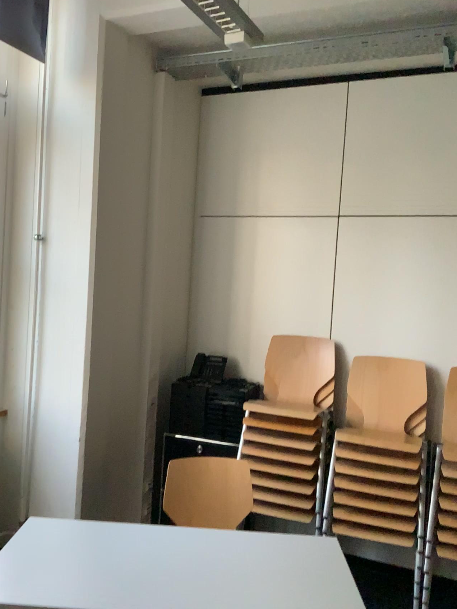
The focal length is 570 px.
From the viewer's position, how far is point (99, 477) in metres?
3.22

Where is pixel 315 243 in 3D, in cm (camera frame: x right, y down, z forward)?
(55, -39, 364)

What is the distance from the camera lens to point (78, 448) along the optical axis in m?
3.06

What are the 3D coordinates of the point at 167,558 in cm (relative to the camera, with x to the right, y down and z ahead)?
(-21, 86, 195)

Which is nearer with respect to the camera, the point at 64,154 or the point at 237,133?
the point at 64,154

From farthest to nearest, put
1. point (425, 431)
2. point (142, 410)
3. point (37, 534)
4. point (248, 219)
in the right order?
point (248, 219)
point (142, 410)
point (425, 431)
point (37, 534)

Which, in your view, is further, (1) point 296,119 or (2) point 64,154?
(1) point 296,119

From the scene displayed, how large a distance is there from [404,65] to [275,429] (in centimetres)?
221

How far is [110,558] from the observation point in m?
1.91

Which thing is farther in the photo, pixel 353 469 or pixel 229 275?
pixel 229 275

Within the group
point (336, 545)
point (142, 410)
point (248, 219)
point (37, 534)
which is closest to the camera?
point (37, 534)

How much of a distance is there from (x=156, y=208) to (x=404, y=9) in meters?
1.71

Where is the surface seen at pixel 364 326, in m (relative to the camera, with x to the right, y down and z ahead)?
(0.83, 0.14, 3.52)

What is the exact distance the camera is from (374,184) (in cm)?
348

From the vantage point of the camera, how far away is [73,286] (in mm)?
3038

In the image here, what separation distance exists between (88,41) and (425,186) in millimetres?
2040

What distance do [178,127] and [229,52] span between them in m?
0.63

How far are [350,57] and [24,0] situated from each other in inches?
74.0

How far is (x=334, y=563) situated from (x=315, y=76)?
9.24 ft

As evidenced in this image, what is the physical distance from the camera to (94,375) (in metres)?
3.12

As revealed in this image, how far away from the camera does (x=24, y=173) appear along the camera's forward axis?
3.16 meters

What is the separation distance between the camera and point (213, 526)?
8.90ft

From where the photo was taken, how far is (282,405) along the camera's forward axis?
139 inches
